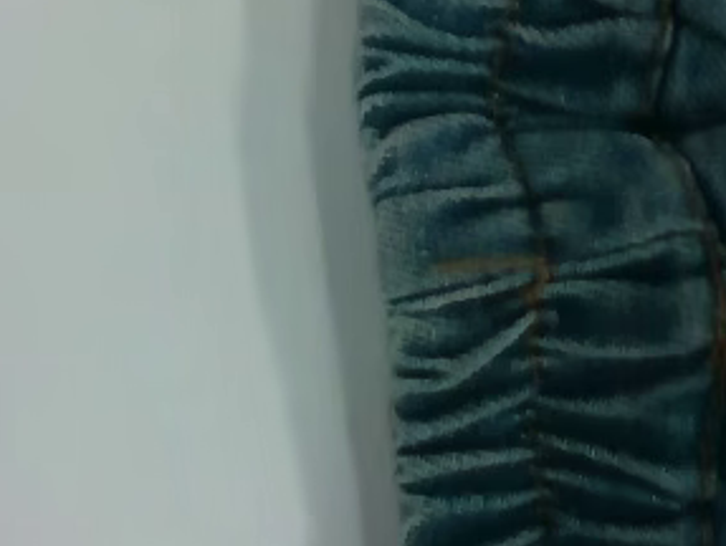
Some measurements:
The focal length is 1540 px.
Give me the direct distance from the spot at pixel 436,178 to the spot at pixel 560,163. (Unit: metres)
0.017 metres

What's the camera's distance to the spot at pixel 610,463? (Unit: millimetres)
198 millimetres

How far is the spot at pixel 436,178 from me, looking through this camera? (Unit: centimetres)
19.4 centimetres

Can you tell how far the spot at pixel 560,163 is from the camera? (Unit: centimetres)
19.9 centimetres

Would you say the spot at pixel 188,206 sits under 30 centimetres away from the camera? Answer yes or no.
yes

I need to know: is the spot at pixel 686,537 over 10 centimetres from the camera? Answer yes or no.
yes

